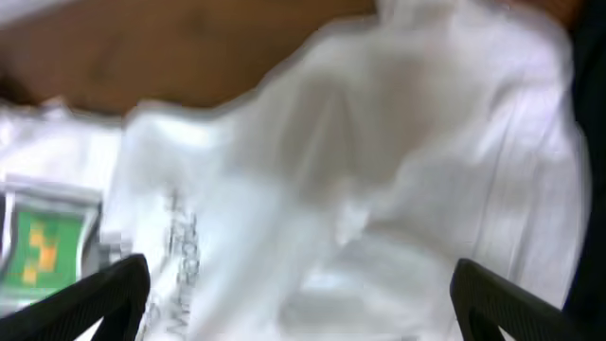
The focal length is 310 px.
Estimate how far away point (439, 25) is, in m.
0.225
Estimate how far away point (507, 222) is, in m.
0.191
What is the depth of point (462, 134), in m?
0.206
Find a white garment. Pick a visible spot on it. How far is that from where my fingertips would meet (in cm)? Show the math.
Where the fingertips would meet: pixel (299, 281), depth ≈ 9.5 cm
White garment: pixel (308, 198), depth ≈ 21.5 cm
Ahead = object depth − fingertip depth = 21.5 − 9.5 = 12.0 cm
Right of the fingertips ≈ 0.6 cm
Down from the fingertips ≈ -1.4 cm
Total distance = √(ahead² + right² + down²) = √(12.0² + 0.6² + (-1.4)²) = 12.1 cm
